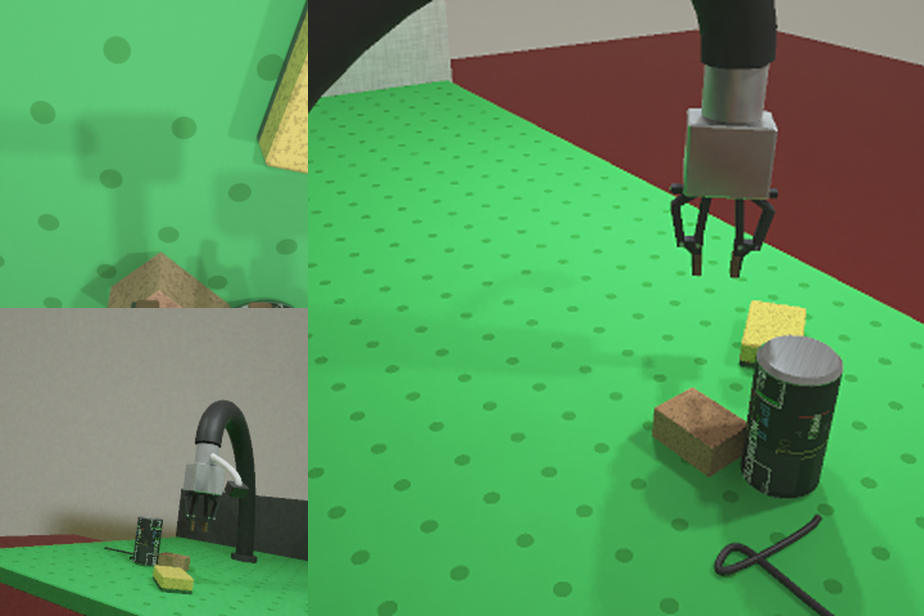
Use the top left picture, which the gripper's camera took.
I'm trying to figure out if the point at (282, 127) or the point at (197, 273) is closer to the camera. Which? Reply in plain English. The nearer to the camera, of the point at (282, 127) and the point at (197, 273), is the point at (282, 127).
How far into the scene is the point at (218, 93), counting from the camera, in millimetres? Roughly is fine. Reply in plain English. The point at (218, 93) lies at roughly 203 millimetres from the camera.
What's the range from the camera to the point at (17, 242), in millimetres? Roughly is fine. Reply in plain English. Measured from the camera, the point at (17, 242) is 263 millimetres away.
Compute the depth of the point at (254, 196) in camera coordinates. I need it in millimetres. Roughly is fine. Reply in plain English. Looking through the camera, the point at (254, 196) is about 234 millimetres away.
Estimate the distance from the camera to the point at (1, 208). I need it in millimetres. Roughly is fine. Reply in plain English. The z-distance from the camera to the point at (1, 208) is 249 millimetres.
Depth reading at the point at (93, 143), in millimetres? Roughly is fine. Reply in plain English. Looking through the camera, the point at (93, 143) is about 222 millimetres away.
